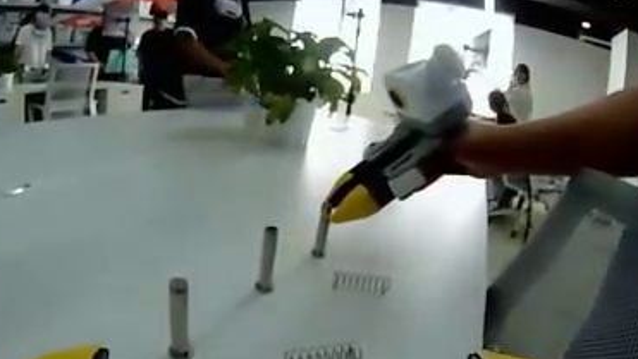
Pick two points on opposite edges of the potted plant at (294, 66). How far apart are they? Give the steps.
Actual size ≈ 23.8 cm
Opposite edges: (256, 103), (325, 38)
Size in pixels = sqrt((325 - 256)^2 + (103 - 38)^2) = 95 px
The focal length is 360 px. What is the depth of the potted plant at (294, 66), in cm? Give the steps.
Depth = focal length * actual size / size in pixels = 360 * 23.8 / 95 = 90.2 cm
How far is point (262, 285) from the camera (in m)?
0.307
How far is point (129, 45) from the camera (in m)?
3.470
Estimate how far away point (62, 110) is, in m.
2.381
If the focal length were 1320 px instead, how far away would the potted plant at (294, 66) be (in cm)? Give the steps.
Depth = focal length * actual size / size in pixels = 1320 * 23.8 / 95 = 330.7 cm
